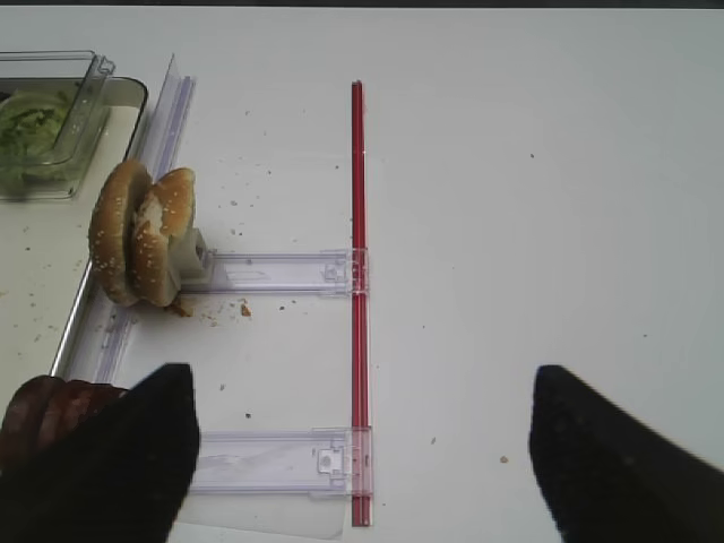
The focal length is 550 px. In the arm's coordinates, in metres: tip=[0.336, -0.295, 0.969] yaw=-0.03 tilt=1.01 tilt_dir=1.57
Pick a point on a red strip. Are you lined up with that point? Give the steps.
Red strip: pixel (356, 284)
Where the gripper would land if lowered vertically: below the picture
Offset right in the picture ≈ -0.011 m
Offset up in the picture ≈ 0.177 m
Picture right, in the arm's axes = (cos(yaw), sin(yaw)) = (cos(-0.03), sin(-0.03)) = (1.000, -0.030)
Picture up, in the arm's axes = (-sin(yaw), cos(yaw)) = (0.030, 1.000)
Move = offset right * picture right + offset up * picture up = -0.011 * (1.000, -0.030) + 0.177 * (0.030, 1.000) = (-0.006, 0.177) m
Target = tip + move = (0.336, -0.295) + (-0.006, 0.177) = (0.330, -0.118) m
Length of the move = sqrt((-0.006)^2 + 0.177^2) = 0.177 m
Lined up (within 0.02 m)? 0.177 >= 0.02, so no
